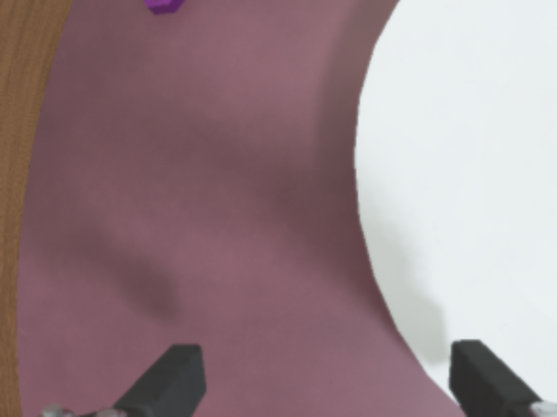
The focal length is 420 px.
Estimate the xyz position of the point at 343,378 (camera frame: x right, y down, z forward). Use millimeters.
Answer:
(25, 65, 149)

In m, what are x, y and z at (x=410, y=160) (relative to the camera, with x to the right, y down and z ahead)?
(0.042, -0.017, 0.131)

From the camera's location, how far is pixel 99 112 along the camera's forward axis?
0.162 m

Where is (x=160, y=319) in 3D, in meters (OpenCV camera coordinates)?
(-0.048, 0.043, 0.159)

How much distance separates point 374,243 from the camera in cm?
12.6

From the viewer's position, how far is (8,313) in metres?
0.950

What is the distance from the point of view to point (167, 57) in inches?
6.23

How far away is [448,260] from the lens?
132 millimetres

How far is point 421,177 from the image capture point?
0.433 ft

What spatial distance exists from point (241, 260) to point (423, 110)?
8.4cm

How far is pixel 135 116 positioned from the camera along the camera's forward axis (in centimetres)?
16.0

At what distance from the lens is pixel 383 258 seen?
12.6cm

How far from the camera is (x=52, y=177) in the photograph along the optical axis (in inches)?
6.52
